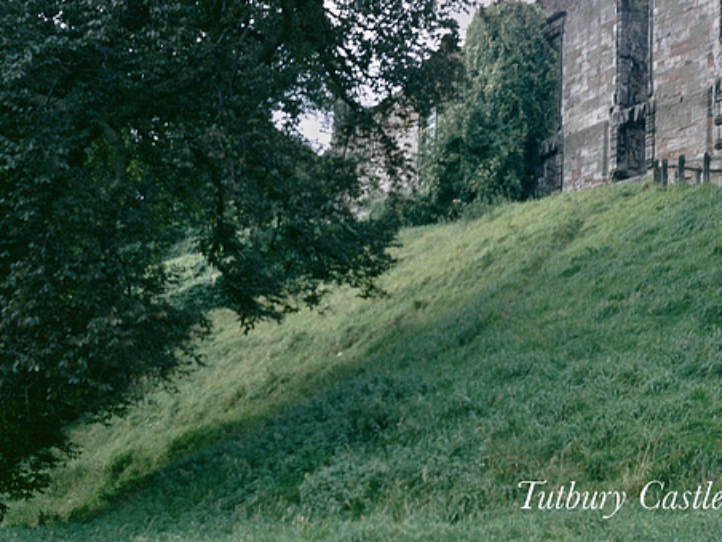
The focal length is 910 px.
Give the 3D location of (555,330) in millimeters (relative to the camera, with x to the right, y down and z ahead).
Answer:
(3253, 990, 15161)

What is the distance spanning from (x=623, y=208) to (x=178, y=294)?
13077 mm

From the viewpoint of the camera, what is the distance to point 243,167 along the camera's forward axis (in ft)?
45.4

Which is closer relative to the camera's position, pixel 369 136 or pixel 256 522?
pixel 256 522

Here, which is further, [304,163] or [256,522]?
[304,163]

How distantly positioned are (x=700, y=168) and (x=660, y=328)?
10373 mm

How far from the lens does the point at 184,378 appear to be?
24.2 metres

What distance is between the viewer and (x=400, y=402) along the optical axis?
14329 mm

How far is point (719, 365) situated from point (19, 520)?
44.5 ft

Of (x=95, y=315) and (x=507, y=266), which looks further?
(x=507, y=266)

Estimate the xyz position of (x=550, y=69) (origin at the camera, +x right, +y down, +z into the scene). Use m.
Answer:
(7.19, -7.65, 34.33)

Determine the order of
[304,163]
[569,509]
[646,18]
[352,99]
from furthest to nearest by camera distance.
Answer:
[646,18], [352,99], [304,163], [569,509]

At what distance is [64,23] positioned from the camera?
14.1 metres

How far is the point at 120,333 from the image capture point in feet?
40.5

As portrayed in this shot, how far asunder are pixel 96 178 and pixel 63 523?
5397 mm

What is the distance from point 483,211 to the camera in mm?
30918

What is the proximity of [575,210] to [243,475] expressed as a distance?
13.2 metres

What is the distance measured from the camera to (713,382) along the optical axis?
37.9 feet

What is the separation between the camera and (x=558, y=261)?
62.8 ft

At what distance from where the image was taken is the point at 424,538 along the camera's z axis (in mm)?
8518

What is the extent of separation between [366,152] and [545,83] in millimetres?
17972

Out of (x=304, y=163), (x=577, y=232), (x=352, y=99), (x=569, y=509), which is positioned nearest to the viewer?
(x=569, y=509)

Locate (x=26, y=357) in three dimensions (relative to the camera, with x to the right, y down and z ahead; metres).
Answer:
(-4.55, 1.17, 12.47)
